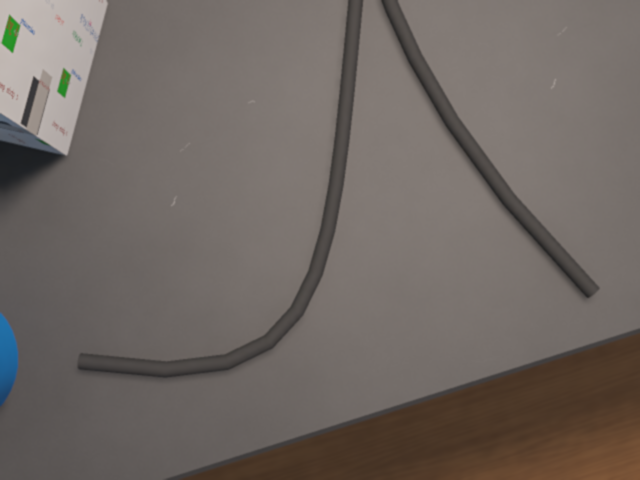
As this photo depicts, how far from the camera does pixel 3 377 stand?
1.004ft

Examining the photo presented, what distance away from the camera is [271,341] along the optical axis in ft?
1.053

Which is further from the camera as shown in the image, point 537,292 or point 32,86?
point 537,292

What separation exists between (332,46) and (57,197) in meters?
0.122

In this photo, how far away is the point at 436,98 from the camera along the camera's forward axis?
0.330m

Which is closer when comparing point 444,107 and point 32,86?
point 32,86

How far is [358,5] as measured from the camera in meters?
0.333

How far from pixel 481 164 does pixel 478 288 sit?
0.047 metres

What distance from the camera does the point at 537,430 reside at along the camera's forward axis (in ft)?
3.147

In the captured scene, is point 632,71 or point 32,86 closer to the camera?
point 32,86

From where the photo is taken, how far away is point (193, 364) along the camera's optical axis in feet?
1.050

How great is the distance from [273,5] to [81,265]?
12.7 centimetres

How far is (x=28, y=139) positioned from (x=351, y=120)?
0.120 meters

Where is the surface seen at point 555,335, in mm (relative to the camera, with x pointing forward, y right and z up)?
(327, 90, -36)

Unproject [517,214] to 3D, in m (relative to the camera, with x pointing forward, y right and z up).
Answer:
(0.326, 0.075, 0.010)

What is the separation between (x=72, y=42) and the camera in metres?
0.310

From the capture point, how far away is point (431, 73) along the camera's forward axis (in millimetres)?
331

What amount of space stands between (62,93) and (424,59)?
0.449ft

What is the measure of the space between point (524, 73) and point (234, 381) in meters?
0.164

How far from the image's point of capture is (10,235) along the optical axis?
1.085ft

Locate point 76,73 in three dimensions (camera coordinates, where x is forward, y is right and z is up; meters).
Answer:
(0.322, -0.092, 0.063)
